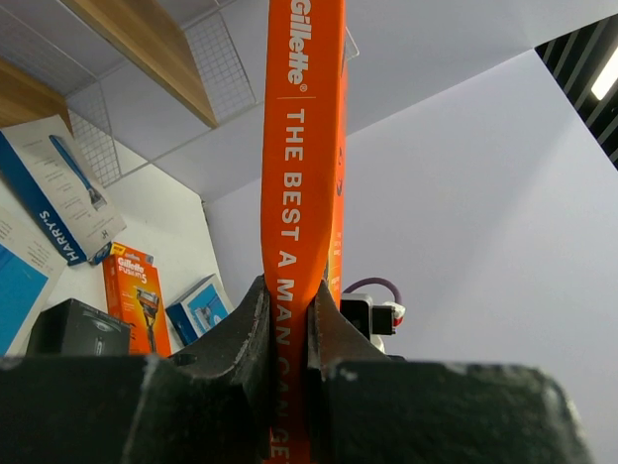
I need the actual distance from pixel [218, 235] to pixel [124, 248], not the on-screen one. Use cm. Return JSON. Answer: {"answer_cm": 45.0}
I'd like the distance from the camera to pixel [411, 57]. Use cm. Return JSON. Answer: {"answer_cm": 83.8}
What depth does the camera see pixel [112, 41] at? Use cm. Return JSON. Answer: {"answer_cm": 38.8}
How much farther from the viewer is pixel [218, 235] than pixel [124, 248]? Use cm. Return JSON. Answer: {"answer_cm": 44.7}
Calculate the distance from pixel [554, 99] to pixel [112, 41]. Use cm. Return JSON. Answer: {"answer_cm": 93.1}
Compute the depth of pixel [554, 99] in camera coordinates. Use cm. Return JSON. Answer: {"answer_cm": 90.1}
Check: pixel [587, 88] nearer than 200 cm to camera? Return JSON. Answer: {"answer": false}
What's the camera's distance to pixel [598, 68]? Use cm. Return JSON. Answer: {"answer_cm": 238.6}
